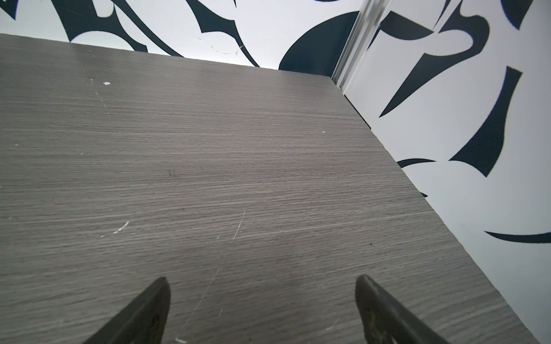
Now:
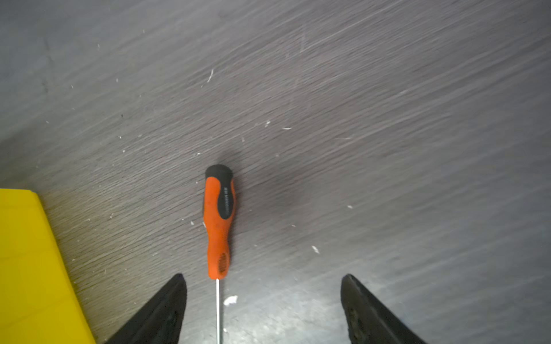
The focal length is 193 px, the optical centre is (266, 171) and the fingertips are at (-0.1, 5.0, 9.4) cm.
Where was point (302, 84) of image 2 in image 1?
[223, 278]
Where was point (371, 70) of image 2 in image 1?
[297, 287]
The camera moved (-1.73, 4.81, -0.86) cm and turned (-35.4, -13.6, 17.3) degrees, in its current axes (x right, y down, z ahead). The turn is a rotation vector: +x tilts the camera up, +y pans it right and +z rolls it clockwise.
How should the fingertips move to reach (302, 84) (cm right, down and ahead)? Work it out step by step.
Same point in image 1: (223, 278)
Lens distortion: small, but non-square pixels can throw off triangulation
Depth ≈ 16.2 cm
Right of the camera ≈ 3.0 cm
Down from the camera ≈ -6.8 cm
Offset = (right, down, depth) - fingertips = (3.0, -6.8, 16.2) - (-0.1, 5.0, 9.4) = (3.1, -11.8, 6.8) cm
Between the fingers? no
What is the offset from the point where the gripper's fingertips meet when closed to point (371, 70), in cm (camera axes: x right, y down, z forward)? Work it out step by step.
Same point in image 1: (297, 287)
Lens distortion: small, but non-square pixels can throw off triangulation
Depth ≈ 15.4 cm
Right of the camera ≈ 8.4 cm
Down from the camera ≈ -7.6 cm
Offset = (right, down, depth) - fingertips = (8.4, -7.6, 15.4) - (-0.1, 5.0, 9.4) = (8.5, -12.6, 6.0) cm
Between the fingers? no
